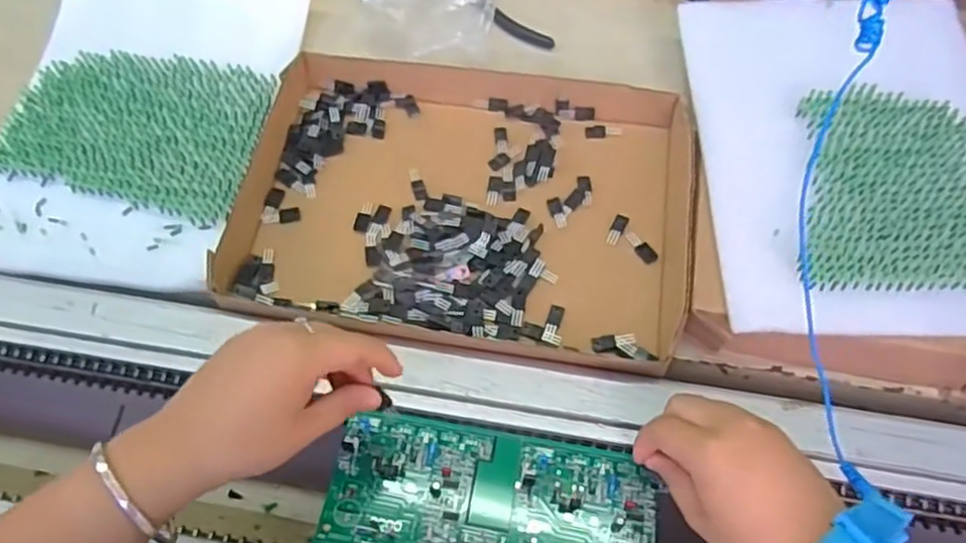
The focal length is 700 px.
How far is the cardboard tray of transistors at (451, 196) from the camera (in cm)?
51.3
